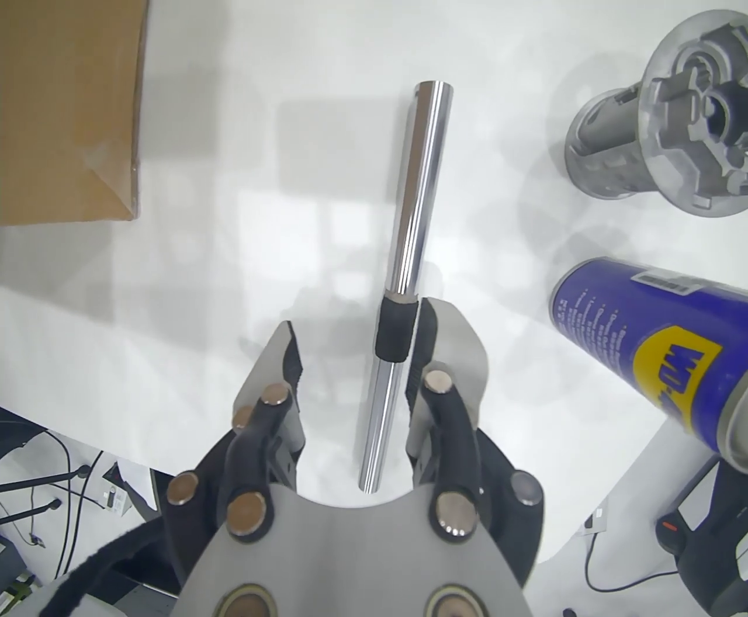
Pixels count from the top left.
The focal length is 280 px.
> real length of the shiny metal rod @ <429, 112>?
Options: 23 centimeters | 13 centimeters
23 centimeters
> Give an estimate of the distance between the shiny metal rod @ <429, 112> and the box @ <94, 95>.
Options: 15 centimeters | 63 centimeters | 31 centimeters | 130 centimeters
15 centimeters
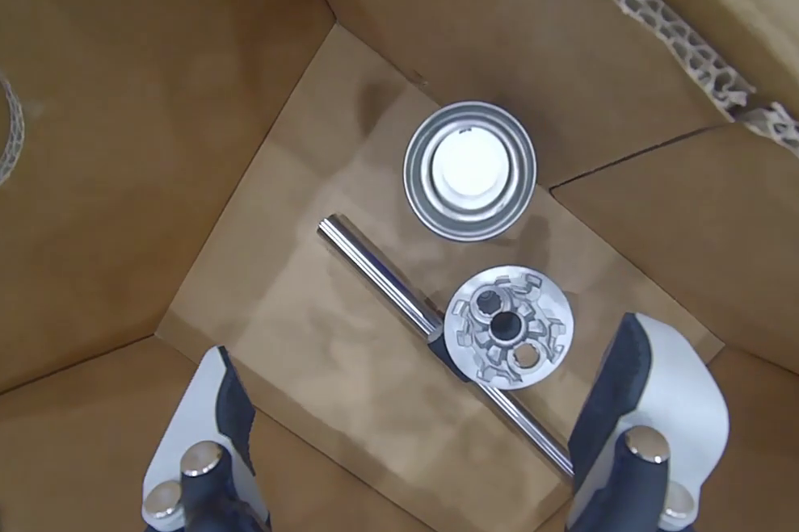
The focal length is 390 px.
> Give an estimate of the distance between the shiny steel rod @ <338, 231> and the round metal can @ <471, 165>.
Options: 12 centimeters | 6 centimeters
12 centimeters
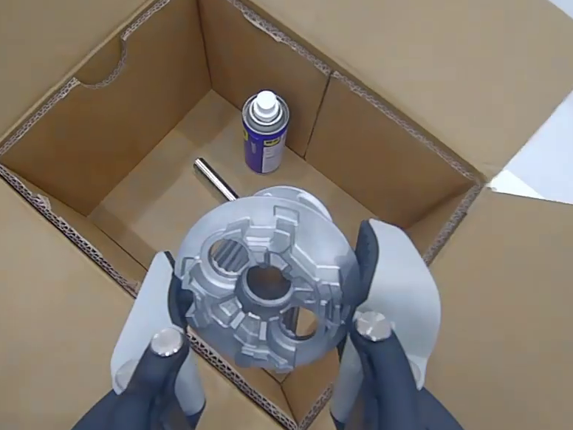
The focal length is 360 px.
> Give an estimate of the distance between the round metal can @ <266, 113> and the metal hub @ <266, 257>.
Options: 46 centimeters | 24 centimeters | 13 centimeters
24 centimeters
